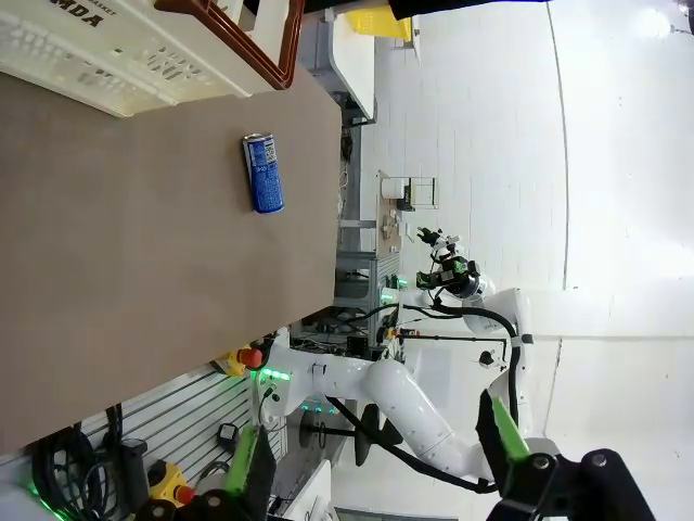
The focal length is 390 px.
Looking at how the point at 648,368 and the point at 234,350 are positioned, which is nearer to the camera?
the point at 234,350

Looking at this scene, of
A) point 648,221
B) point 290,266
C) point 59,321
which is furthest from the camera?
point 648,221

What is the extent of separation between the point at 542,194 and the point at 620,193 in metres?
0.907

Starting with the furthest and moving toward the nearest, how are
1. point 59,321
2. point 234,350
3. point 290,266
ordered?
point 290,266 → point 234,350 → point 59,321

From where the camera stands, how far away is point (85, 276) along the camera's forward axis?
0.374 meters

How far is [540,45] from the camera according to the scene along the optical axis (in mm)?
3436

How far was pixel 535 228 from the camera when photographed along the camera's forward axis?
3692mm

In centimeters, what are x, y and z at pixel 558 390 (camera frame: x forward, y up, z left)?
(367.2, -131.3, -238.4)

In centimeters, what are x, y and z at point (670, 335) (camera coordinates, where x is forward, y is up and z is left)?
(319.0, -73.9, -366.7)

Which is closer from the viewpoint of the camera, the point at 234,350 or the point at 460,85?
the point at 234,350

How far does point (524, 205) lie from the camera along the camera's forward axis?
3.714m

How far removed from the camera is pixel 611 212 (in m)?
3.386

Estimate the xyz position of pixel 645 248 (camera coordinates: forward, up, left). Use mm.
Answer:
(3266, 223, -3245)

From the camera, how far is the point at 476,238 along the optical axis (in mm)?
3909

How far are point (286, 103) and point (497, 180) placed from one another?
3.416 meters

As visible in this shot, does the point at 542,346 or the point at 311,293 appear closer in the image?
the point at 311,293

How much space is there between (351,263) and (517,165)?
7.590ft

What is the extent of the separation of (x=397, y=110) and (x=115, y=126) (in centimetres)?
408.2

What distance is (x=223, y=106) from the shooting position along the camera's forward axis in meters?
0.637

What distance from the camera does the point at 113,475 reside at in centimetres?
49.6

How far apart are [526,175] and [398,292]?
2.050 metres

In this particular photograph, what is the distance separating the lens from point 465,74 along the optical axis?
3773 millimetres

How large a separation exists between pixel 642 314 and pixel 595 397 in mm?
1048
